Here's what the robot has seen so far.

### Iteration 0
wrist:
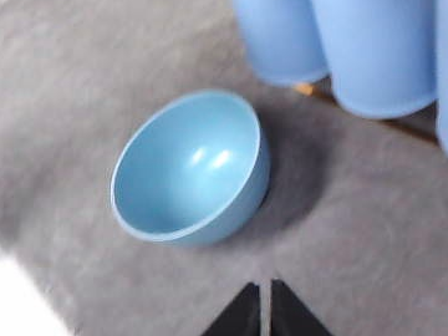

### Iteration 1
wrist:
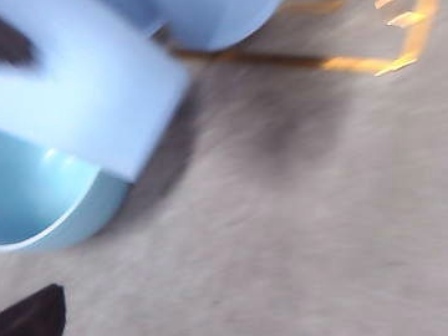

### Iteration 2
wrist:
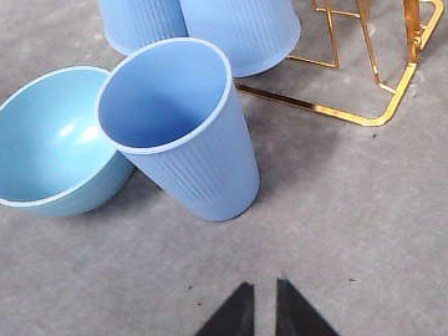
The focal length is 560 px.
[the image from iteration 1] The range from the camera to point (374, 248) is 286 mm.
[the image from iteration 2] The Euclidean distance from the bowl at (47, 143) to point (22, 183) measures 41 mm.
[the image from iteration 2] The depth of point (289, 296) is 111 mm.
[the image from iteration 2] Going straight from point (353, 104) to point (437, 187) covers 92 mm.
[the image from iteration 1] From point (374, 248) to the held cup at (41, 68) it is 188 mm.
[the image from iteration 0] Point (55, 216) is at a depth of 519 mm.
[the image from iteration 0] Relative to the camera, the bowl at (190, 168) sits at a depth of 439 mm.
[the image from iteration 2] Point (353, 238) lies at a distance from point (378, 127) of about 86 mm.
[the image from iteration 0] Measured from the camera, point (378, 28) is 297 mm away.
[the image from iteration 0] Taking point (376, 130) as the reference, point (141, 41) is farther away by 214 mm.
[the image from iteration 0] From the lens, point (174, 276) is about 413 mm away.
